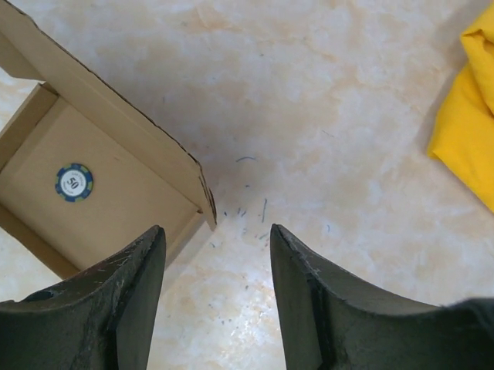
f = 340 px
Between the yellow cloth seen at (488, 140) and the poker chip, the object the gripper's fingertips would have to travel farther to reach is the yellow cloth.
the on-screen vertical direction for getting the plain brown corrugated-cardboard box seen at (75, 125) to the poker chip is down
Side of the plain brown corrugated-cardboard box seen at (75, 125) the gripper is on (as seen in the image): right
